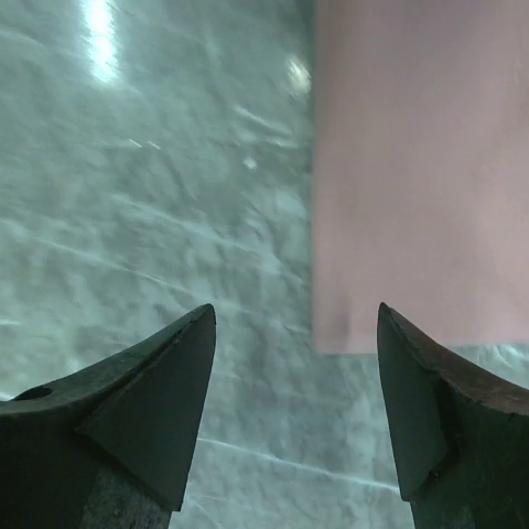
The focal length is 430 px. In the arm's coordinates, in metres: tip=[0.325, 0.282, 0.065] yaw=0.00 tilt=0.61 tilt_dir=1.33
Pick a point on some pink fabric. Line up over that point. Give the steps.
Pink fabric: at (483, 159)
Where the gripper would land: (280, 270)
Offset right in the picture ~ 0.094 m
Offset up in the picture ~ 0.049 m
Picture right, in the arm's axes = (cos(yaw), sin(yaw)) = (cos(0.00), sin(0.00)) = (1.000, 0.000)
Picture up, in the arm's axes = (-sin(yaw), cos(yaw)) = (0.000, 1.000)
Move = offset right * picture right + offset up * picture up = 0.094 * (1.000, 0.000) + 0.049 * (0.000, 1.000) = (0.094, 0.049) m
New position = tip + move = (0.325, 0.282) + (0.094, 0.049) = (0.419, 0.331) m
Distance to move = sqrt(0.094**2 + 0.049**2) = 0.106 m
Lined up before the move (within 0.02 m)? 0.106 >= 0.02, so no
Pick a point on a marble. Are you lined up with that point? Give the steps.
Marble: at (130, 138)
Where the gripper would land: (280, 270)
Offset right in the picture ~ -0.059 m
Offset up in the picture ~ 0.060 m
Picture right, in the arm's axes = (cos(yaw), sin(yaw)) = (cos(0.00), sin(0.00)) = (1.000, 0.000)
Picture up, in the arm's axes = (-sin(yaw), cos(yaw)) = (0.000, 1.000)
Move = offset right * picture right + offset up * picture up = -0.059 * (1.000, 0.000) + 0.060 * (0.000, 1.000) = (-0.059, 0.060) m
New position = tip + move = (0.325, 0.282) + (-0.059, 0.060) = (0.266, 0.342) m
Distance to move = sqrt((-0.059)**2 + 0.060**2) = 0.084 m
Lined up (within 0.02 m)? 0.084 >= 0.02, so no
